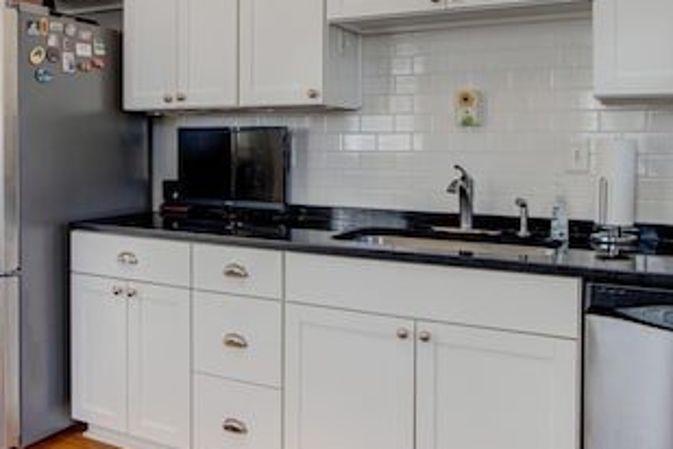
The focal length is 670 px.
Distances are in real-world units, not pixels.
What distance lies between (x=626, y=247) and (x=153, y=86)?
6.59 feet

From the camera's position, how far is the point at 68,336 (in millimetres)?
2928

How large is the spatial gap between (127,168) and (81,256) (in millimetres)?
513

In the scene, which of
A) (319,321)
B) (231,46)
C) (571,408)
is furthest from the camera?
(231,46)

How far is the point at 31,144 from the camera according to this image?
265cm

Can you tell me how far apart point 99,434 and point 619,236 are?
87.0 inches

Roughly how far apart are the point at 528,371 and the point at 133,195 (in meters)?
2.02

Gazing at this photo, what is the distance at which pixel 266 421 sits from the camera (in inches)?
96.1

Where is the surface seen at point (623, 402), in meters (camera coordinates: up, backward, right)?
(-0.46, -1.87, 0.76)

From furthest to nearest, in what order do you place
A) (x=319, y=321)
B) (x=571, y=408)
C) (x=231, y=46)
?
1. (x=231, y=46)
2. (x=319, y=321)
3. (x=571, y=408)

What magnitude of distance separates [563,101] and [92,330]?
208cm

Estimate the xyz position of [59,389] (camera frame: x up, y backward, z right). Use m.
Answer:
(-0.68, -2.92, -1.17)

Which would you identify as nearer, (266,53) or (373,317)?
(373,317)

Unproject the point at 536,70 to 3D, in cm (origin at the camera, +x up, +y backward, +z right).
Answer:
(59, -252, 76)

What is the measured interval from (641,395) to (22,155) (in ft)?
7.53

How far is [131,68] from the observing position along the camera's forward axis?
2.97 m

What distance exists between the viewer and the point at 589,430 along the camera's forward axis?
1.92 metres

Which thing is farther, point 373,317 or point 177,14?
point 177,14

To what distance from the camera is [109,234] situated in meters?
2.73

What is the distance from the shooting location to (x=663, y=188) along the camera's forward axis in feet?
7.78

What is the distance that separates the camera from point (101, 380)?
283 centimetres

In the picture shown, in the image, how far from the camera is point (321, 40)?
8.37 feet
